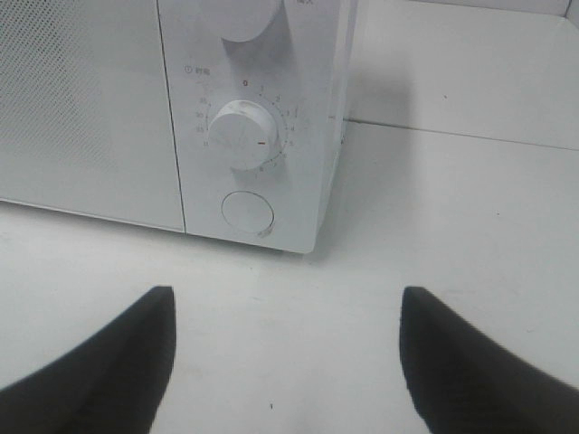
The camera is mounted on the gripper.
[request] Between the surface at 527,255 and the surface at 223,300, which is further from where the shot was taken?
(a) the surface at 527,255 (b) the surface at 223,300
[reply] a
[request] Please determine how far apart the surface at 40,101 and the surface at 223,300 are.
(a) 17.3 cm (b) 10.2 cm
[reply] a
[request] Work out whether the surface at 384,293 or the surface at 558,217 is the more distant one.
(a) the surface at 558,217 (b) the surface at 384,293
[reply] a
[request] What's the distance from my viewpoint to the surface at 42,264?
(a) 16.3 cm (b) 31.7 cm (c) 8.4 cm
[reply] b
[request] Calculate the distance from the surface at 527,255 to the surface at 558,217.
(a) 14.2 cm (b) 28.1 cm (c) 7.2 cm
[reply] c
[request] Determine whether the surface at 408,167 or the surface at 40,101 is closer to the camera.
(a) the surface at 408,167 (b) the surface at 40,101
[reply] b
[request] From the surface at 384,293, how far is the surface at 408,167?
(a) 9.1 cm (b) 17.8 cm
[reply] b
